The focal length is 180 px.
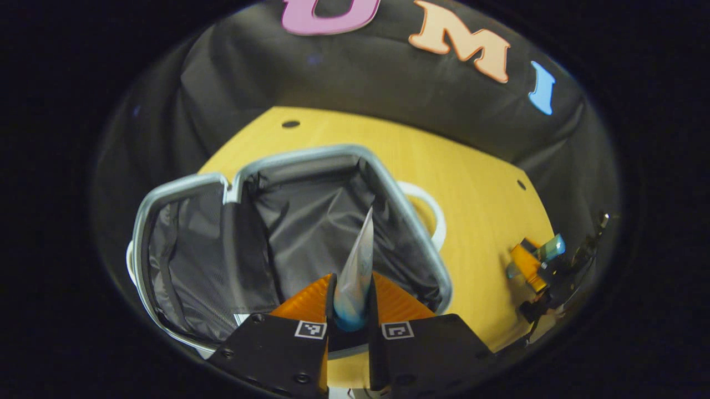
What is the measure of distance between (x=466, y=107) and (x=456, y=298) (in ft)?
1.831

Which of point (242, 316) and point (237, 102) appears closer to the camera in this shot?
point (242, 316)

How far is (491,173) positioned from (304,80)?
0.673 m

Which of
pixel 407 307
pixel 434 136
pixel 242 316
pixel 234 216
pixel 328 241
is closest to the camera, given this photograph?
pixel 407 307

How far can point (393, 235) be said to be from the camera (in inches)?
9.23

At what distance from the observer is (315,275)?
0.200 metres

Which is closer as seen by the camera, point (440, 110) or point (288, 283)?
point (288, 283)

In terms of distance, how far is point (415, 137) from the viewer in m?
0.482

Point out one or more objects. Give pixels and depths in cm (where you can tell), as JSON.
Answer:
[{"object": "pale blue suitcase", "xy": [288, 160], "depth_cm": 24.8}, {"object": "silver-and-blue tube", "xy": [358, 266]}]

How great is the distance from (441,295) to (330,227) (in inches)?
7.05

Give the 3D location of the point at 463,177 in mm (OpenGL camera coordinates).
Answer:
(286, 75, -402)

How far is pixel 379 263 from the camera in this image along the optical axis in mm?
224

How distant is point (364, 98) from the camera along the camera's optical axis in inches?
17.39

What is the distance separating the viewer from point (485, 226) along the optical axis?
0.313 m

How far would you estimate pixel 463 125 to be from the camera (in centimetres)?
44.2

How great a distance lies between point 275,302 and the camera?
5.90 inches

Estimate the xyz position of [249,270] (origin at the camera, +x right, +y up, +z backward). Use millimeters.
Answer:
(-110, -80, -150)

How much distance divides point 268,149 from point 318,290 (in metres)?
0.371
